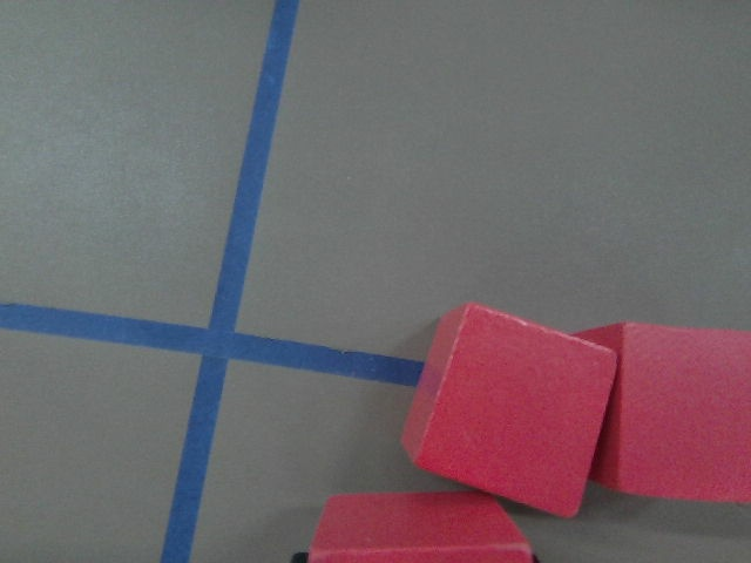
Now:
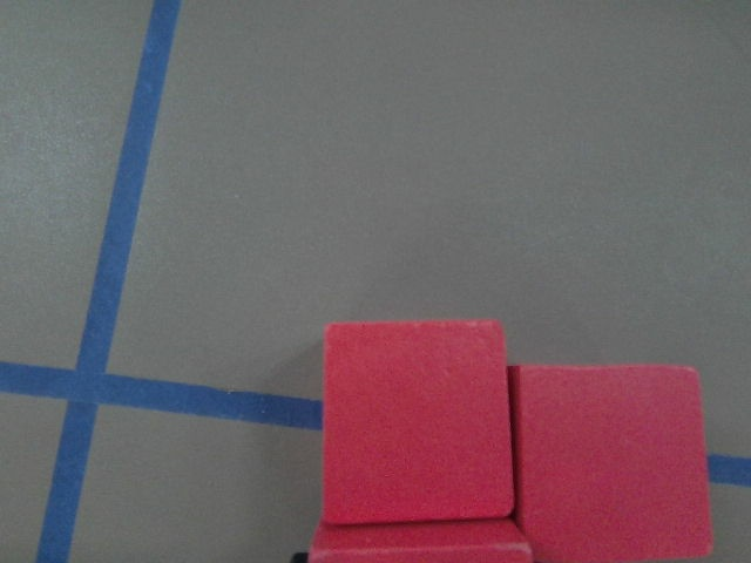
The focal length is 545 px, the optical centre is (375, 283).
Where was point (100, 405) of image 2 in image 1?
[230, 360]
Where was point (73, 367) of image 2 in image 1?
[206, 326]
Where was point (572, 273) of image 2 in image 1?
[653, 254]
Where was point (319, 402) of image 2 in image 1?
[422, 364]
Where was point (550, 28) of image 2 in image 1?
[633, 30]
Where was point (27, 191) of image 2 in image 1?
[165, 170]
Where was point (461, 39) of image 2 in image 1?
[551, 39]
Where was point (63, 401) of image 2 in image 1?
[198, 356]
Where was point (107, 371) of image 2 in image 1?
[236, 330]
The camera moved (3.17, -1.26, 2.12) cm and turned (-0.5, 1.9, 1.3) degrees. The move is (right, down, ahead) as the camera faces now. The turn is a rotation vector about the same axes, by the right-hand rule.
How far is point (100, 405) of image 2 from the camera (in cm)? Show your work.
Match in image 1: (230, 360)
Lens distortion: small
With the camera's turn undone = (230, 360) rotated by (0.5, -1.9, -1.3) degrees = (212, 359)
Disparity in x = 212 − 100 = 112 px
Pixels from centre = 212 − 375 = -163 px
Depth = (focal length × move right − pixels from centre × move ahead) / disparity = (545 × 3.17 − (-163) × 2.12) / 112 = (1727.65 − (-345.56)) / 112 = 2073.21 / 112 = 18.5 cm
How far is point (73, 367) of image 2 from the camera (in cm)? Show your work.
Match in image 1: (206, 326)
Lens distortion: small
With the camera's turn undone = (206, 326) rotated by (0.5, -1.9, -1.3) degrees = (187, 326)
Disparity in x = 187 − 73 = 114 px
Pixels from centre = 187 − 375 = -188 px
Depth = (focal length × move right − pixels from centre × move ahead) / disparity = (545 × 3.17 − (-188) × 2.12) / 114 = (1727.65 − (-398.56)) / 114 = 2126.21 / 114 = 18.7 cm
